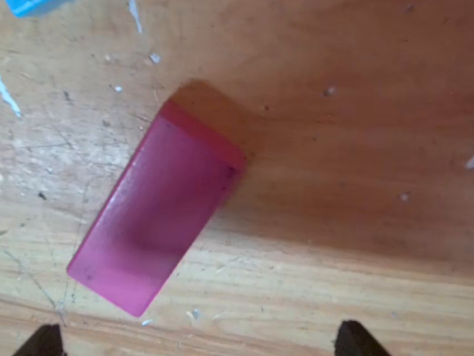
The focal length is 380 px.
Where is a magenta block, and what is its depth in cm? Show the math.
Position in the image: (185, 169)
Edge pixels: (115, 185), (196, 236)
Size in the image = √((196 − 115)² + (236 − 185)²) = 96 px
Real size ≈ 2.7 cm
Depth = focal length × real size / size in the image = 380 × 2.7 / 96 = 10.7 cm
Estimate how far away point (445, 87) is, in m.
0.107
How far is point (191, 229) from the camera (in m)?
0.110
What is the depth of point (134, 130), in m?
0.120
